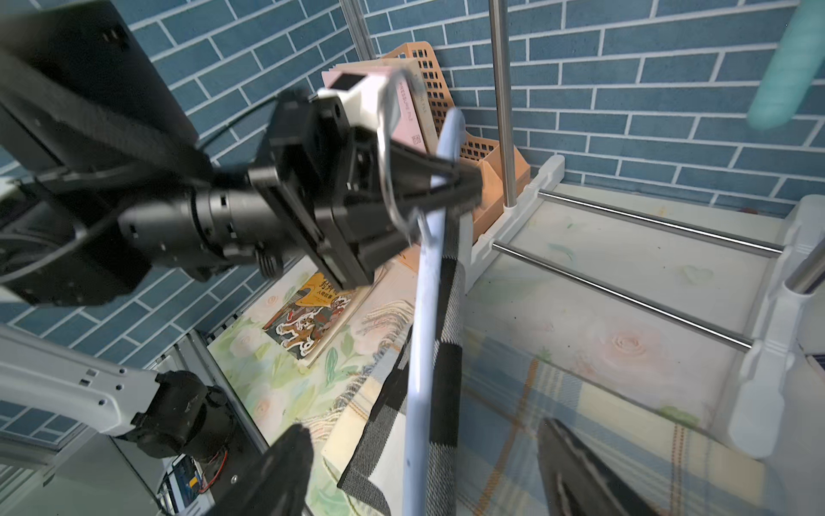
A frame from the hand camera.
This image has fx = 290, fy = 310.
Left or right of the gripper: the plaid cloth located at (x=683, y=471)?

right

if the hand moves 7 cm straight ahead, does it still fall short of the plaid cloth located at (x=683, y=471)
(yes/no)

yes

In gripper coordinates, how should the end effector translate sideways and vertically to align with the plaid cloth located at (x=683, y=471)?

right 26.7 cm, down 21.4 cm

